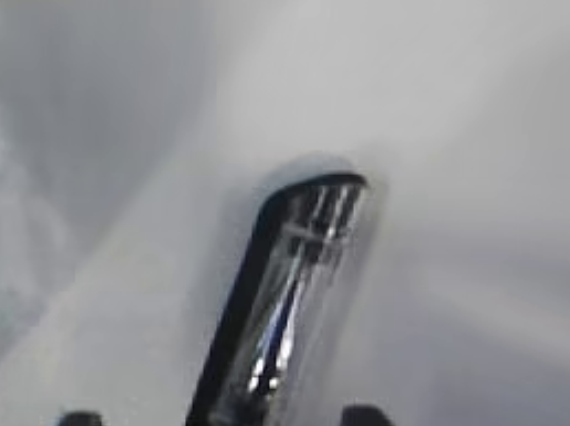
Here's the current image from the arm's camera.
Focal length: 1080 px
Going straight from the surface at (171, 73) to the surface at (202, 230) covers 2.3 centimeters.
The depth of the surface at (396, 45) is 14.8 centimeters.
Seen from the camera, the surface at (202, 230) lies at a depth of 15.1 centimeters.
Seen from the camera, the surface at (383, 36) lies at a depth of 14.8 centimeters.
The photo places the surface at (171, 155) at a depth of 15.2 centimeters.
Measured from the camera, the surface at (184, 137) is 15.2 centimeters away.
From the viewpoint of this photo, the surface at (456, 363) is 14.3 centimeters away.
